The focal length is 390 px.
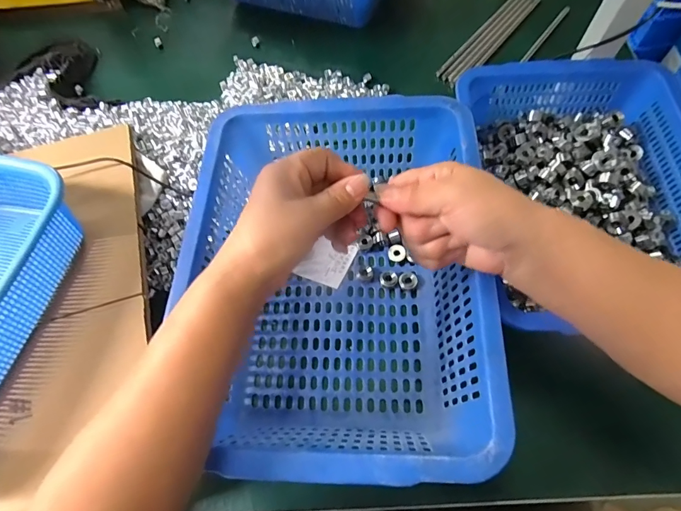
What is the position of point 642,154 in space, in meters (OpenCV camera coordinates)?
(0.339, -0.112, 0.447)

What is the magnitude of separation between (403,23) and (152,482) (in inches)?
29.19

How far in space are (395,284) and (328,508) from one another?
0.229 m

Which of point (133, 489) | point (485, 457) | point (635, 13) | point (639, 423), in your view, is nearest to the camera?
point (133, 489)

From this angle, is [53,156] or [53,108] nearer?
[53,156]

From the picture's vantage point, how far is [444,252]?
0.298 metres

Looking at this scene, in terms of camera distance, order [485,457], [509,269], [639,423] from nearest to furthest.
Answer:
[485,457] → [509,269] → [639,423]

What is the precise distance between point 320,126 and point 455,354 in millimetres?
275

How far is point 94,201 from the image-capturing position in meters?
0.443

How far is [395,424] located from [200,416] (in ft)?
0.631

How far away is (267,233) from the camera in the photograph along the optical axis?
257mm

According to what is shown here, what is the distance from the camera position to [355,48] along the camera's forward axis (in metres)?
0.669

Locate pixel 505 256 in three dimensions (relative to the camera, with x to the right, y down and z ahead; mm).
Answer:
(119, 1, 284)

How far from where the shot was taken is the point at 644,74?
0.449m

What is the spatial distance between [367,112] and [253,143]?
5.26 inches

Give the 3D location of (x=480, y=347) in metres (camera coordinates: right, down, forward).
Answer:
(0.107, 0.071, 0.298)

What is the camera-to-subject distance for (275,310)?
434mm

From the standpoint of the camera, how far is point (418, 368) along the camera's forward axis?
394mm

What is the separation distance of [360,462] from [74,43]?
31.00 inches

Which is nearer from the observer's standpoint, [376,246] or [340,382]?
[340,382]

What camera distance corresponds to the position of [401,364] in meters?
0.399

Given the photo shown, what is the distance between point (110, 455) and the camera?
8.49 inches

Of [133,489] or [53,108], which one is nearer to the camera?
[133,489]
